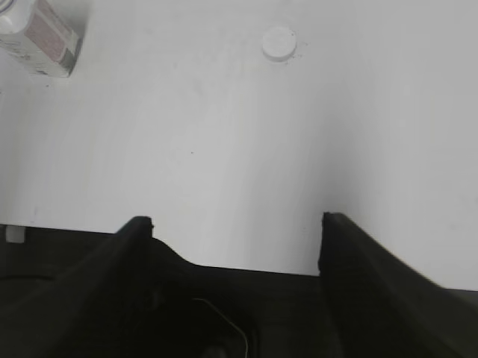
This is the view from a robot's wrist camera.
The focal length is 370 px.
Which direction should a lid resting on the cap near (278, 42) be shifted in the image to cover the bottle near (41, 36) instead, right or left? Answer in JSON. -> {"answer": "left"}
Numbering the items starting from the image's left edge, which gets number 1, the bottle near (41, 36) or the cap near (278, 42)? Answer in JSON. -> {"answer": "the bottle"}
